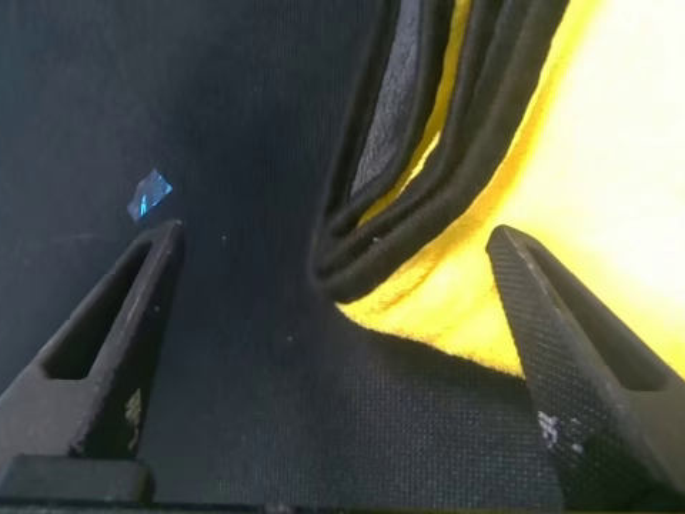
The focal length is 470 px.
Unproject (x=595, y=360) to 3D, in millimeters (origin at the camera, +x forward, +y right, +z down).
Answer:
(92, 48, 20)

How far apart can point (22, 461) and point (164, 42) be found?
222 mm

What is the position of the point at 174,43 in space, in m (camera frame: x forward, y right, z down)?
(0.225, -0.084, -0.107)

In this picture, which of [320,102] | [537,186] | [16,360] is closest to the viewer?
[537,186]

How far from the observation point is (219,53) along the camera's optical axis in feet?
0.705

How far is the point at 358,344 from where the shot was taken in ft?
0.571

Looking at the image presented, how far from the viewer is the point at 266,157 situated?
198 millimetres

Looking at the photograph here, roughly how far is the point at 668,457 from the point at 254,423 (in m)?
0.141

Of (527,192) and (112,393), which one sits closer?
(112,393)

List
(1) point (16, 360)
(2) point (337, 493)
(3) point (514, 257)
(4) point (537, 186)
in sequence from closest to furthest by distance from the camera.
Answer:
1. (3) point (514, 257)
2. (4) point (537, 186)
3. (2) point (337, 493)
4. (1) point (16, 360)

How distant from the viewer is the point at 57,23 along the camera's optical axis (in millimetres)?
257

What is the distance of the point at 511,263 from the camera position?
0.126 meters

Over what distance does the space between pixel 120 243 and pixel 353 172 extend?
120 mm

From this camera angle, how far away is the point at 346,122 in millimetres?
184

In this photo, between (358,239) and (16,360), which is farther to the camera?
(16,360)

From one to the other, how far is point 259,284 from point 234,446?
0.066 metres

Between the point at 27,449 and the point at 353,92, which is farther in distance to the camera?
the point at 353,92

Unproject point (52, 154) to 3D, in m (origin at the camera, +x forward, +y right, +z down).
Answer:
(0.241, -0.161, -0.057)

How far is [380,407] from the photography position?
168 mm

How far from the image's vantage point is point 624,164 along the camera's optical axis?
0.132m

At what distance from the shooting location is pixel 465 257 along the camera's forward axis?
157 mm

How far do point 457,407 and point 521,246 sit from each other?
0.065 m

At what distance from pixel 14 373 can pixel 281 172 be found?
0.180 m
